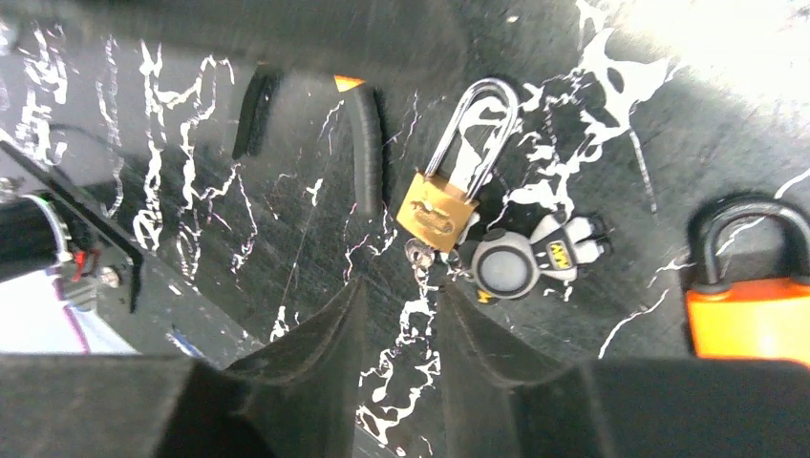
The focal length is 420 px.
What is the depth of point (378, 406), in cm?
25.4
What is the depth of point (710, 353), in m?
0.140
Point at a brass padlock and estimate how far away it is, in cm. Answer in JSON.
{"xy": [436, 209], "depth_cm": 17.9}
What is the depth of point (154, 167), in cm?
27.9
